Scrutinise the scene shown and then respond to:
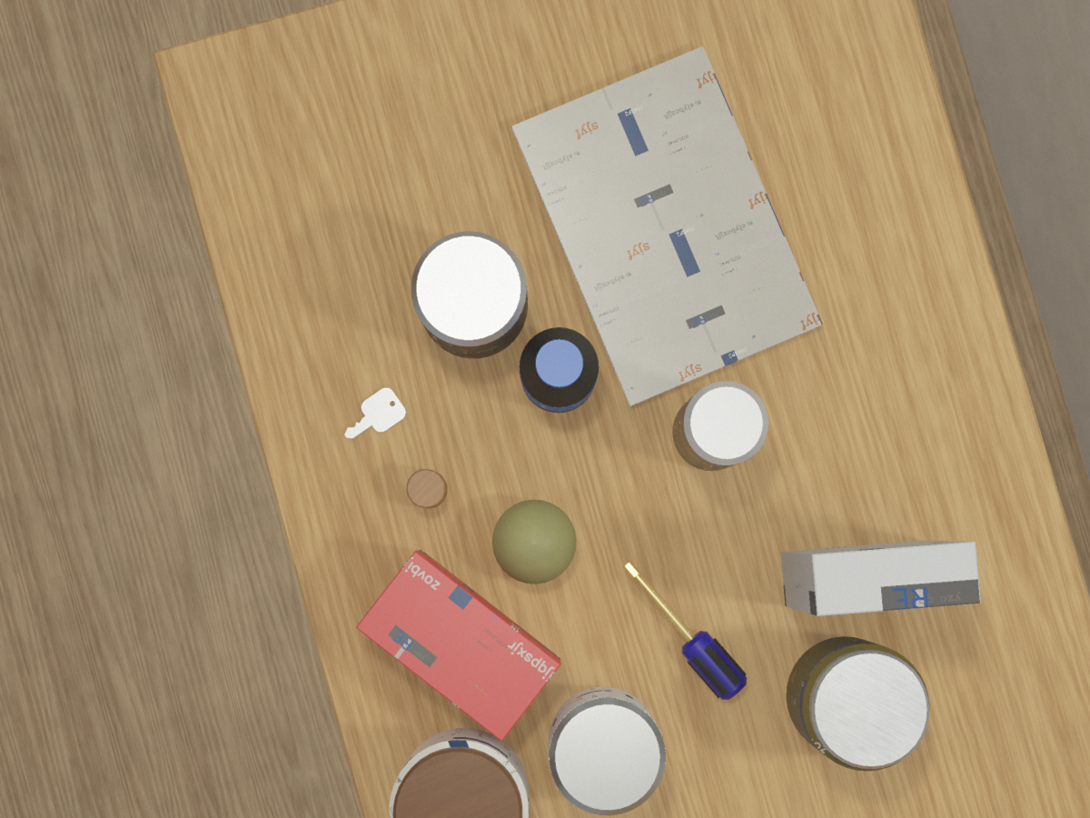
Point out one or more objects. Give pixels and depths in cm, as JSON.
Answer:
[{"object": "jar", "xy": [857, 703], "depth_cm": 139.4}, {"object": "can", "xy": [470, 294], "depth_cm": 142.3}]

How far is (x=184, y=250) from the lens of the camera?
2.219 m

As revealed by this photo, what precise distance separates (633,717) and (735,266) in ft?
1.054

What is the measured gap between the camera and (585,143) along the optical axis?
1526 mm

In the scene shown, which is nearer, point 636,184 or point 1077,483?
point 636,184

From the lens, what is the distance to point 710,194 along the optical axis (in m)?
1.524

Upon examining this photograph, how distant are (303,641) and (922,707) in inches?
36.75

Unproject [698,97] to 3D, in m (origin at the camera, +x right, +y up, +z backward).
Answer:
(0.105, 0.213, -1.528)

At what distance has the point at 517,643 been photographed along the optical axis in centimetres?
144.5

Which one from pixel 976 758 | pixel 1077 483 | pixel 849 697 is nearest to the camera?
pixel 849 697

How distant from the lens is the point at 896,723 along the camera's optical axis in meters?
1.393

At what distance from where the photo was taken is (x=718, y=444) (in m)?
1.394

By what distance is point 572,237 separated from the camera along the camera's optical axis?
59.95 inches

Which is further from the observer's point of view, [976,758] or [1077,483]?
[1077,483]

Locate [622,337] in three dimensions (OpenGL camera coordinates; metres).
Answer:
(0.053, 0.049, -1.519)

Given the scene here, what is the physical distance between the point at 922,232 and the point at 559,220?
0.820ft

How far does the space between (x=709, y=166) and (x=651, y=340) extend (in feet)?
0.412

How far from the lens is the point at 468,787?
140.1 centimetres
